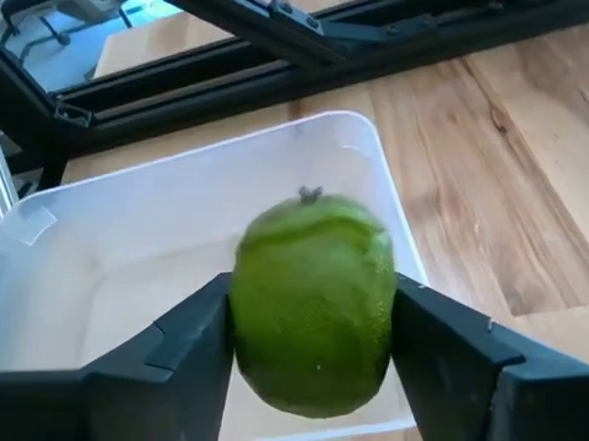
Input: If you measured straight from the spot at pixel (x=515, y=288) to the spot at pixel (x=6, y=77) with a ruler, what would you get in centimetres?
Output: approx. 32.5 cm
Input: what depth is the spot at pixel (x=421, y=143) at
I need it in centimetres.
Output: approx. 24.2 cm
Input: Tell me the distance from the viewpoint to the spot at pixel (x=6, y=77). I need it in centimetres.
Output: approx. 25.4 cm
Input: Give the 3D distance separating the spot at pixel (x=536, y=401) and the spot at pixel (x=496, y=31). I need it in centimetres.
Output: approx. 27.8 cm
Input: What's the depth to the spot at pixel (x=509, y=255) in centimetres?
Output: approx. 19.2 cm
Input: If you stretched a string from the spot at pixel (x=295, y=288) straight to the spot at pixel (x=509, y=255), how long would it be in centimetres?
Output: approx. 14.8 cm
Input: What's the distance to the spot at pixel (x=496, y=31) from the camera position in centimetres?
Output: approx. 26.5 cm
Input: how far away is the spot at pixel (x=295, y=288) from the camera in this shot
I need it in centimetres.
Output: approx. 8.5 cm
